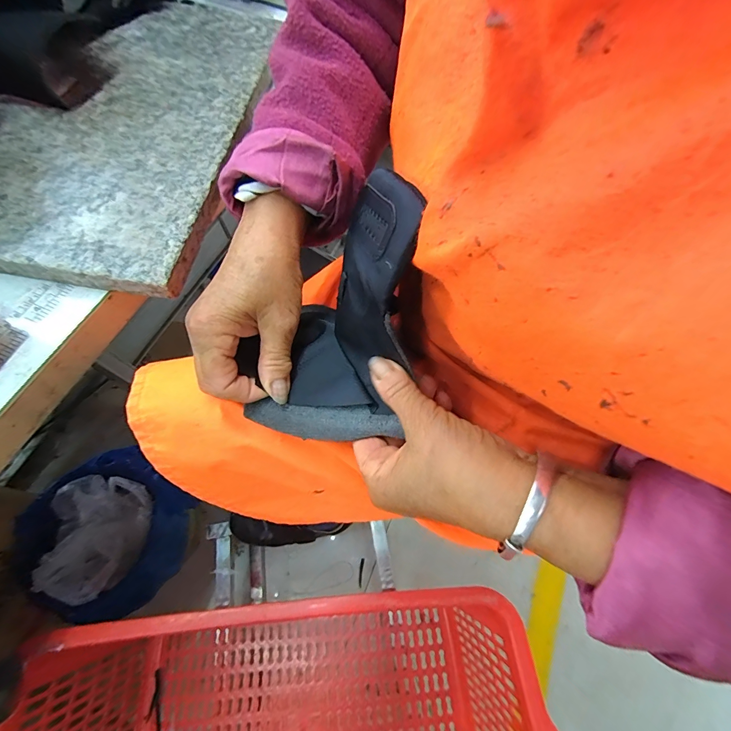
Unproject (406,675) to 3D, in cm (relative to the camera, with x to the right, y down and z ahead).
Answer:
(6.4, 48.6, 54.6)

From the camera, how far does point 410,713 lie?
0.527m

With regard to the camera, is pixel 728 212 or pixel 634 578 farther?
pixel 634 578

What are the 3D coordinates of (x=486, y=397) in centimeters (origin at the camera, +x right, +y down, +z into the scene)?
(8.1, 2.1, 23.3)

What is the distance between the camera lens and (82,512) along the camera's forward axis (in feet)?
1.981

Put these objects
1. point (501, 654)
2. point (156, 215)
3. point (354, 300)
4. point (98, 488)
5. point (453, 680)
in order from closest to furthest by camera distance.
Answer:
point (354, 300) < point (156, 215) < point (501, 654) < point (453, 680) < point (98, 488)

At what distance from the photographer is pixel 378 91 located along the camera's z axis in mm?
240

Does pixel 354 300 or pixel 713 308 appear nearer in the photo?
pixel 713 308

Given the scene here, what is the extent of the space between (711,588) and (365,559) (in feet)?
2.629

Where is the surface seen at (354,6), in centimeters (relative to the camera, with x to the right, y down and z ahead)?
(-0.7, -23.8, 23.0)

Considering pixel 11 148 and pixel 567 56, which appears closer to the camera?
pixel 567 56

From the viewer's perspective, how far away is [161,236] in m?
0.287

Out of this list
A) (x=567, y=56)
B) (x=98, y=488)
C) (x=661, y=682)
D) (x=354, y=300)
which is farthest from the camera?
(x=661, y=682)

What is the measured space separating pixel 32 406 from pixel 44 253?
4.70 inches

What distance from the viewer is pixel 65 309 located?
0.924 ft

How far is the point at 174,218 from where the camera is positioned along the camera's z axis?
0.968ft

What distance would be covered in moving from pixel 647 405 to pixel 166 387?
0.953ft

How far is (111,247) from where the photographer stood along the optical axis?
0.917ft

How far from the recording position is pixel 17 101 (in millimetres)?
341

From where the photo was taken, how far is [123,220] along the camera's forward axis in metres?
0.291

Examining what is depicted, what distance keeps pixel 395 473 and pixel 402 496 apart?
0.038 ft

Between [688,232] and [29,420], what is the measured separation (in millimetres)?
394

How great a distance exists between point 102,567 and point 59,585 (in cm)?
6.2
